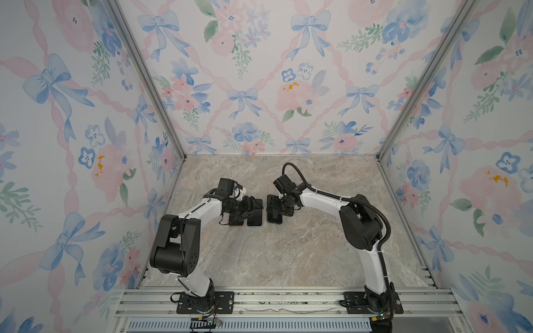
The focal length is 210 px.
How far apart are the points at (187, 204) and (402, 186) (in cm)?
110.8
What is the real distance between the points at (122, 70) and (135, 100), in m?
0.121
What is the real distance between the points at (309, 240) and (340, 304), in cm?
25.8
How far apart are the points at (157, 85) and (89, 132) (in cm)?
42.8
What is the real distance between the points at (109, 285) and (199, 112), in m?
0.799
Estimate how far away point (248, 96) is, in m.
0.989
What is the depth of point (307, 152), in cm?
126.1
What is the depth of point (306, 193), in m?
0.703
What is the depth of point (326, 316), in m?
0.739
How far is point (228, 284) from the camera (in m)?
0.802
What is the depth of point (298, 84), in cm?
94.6
